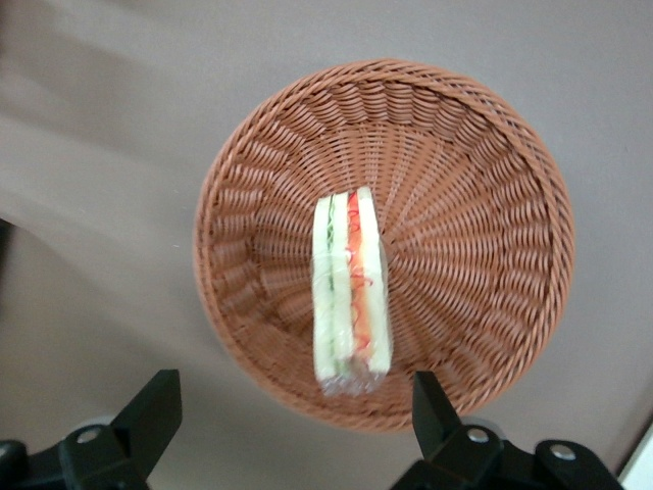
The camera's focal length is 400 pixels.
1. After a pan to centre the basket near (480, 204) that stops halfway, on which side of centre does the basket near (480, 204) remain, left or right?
right
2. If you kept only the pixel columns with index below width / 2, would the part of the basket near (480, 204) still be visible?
no
